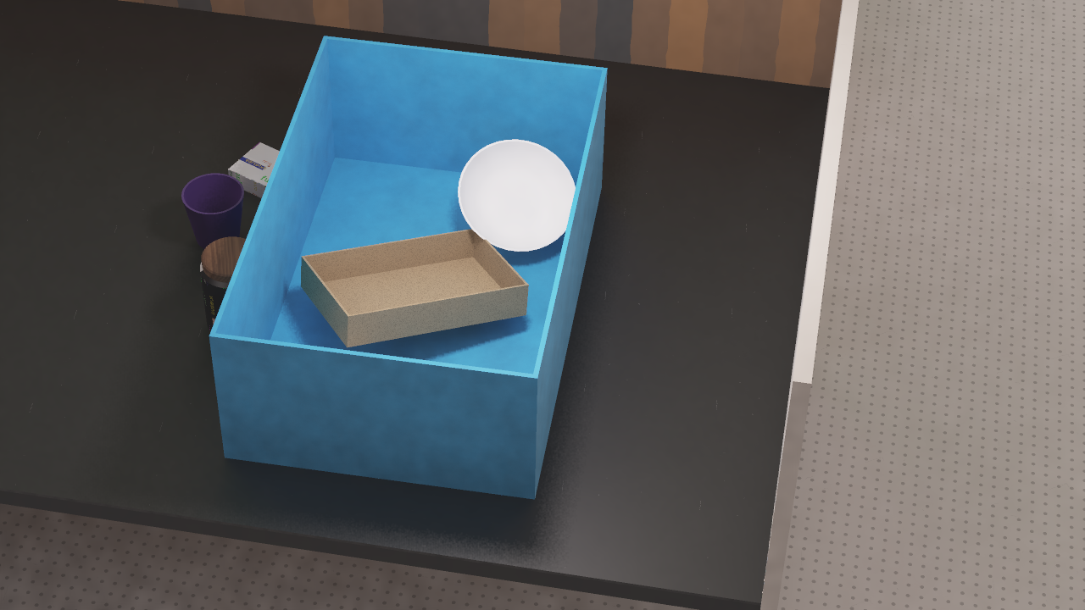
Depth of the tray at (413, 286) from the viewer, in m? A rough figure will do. 2.9 m
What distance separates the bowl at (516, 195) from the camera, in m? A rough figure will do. 3.1 m
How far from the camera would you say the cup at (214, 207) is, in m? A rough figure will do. 3.1 m
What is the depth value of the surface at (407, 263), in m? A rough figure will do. 3.0 m
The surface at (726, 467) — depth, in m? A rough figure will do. 2.8 m
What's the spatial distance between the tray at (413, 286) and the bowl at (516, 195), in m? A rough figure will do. 0.2 m
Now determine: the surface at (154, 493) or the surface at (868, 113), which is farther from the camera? the surface at (868, 113)
